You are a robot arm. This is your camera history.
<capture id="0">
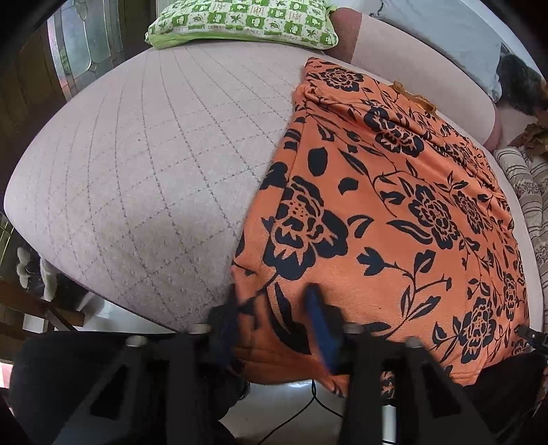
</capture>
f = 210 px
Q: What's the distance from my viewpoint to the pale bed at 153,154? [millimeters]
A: ~146 millimetres
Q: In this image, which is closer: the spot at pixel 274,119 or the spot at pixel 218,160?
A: the spot at pixel 218,160
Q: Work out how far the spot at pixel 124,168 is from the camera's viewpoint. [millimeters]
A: ~137 millimetres
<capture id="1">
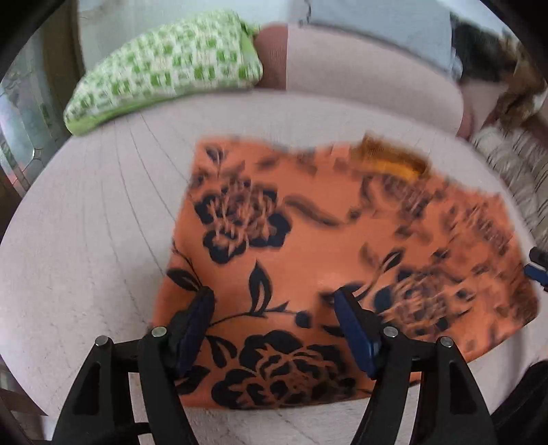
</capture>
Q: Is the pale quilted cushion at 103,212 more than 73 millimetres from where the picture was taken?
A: yes
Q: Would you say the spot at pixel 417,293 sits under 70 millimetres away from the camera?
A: no
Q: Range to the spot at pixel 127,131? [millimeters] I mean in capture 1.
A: ~304 millimetres
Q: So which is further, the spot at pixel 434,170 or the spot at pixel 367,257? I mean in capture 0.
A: the spot at pixel 434,170
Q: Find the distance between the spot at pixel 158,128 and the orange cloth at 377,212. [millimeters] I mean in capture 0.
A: ~208 millimetres
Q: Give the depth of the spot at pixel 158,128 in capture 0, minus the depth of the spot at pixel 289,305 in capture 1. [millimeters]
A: 45 millimetres
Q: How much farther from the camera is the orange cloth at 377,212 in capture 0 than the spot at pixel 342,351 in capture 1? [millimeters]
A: 39 millimetres
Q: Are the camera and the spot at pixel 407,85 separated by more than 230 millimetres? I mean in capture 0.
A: yes
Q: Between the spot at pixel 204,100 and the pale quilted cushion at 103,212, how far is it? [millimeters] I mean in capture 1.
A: ~338 millimetres
